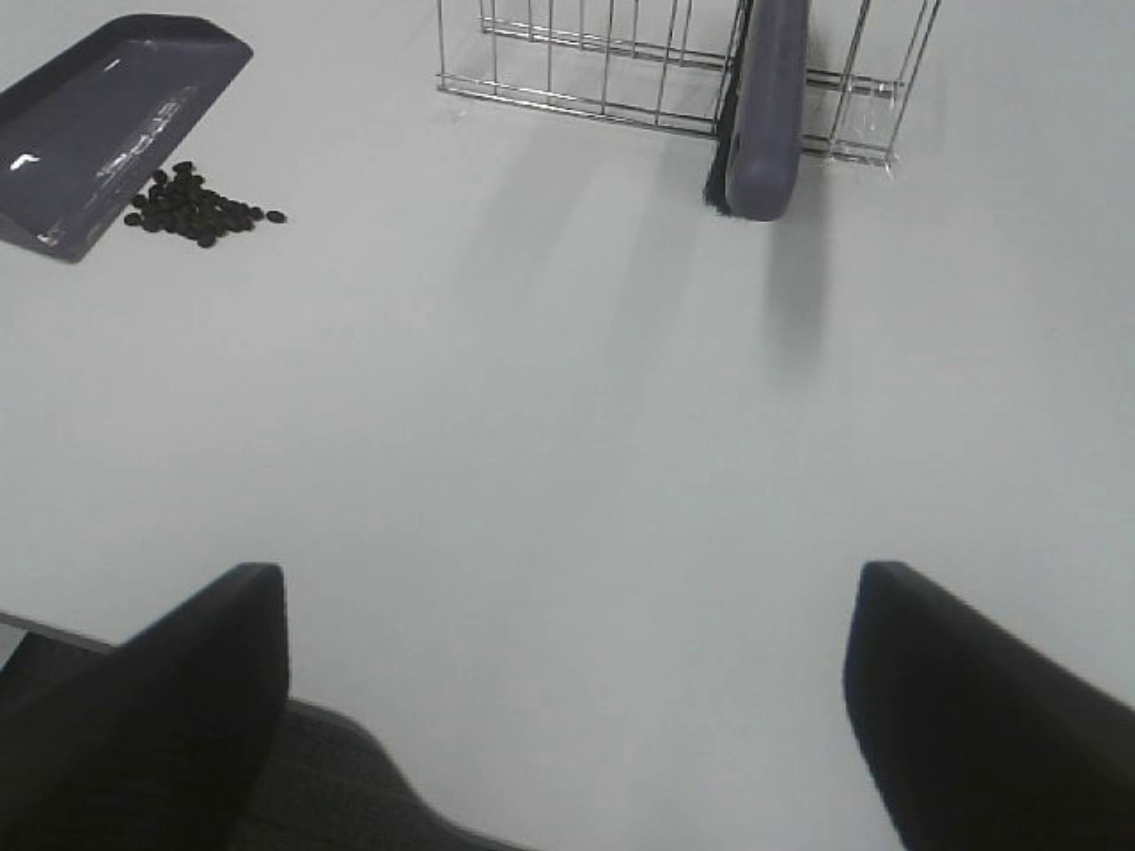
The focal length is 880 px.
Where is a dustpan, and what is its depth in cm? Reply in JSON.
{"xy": [100, 116], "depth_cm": 56.2}
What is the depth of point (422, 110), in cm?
58.3
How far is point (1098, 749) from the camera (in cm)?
7.5
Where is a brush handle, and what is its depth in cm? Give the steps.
Position in the image: (774, 66)
Edge pixels: (737, 106), (802, 112)
Size in the image = sqrt((802 - 737)^2 + (112 - 106)^2) = 65 px
Actual size ≈ 2.8 cm
Distance = focal length * actual size / size in the image = 880 * 2.8 / 65 = 37.9 cm
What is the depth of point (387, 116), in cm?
57.7
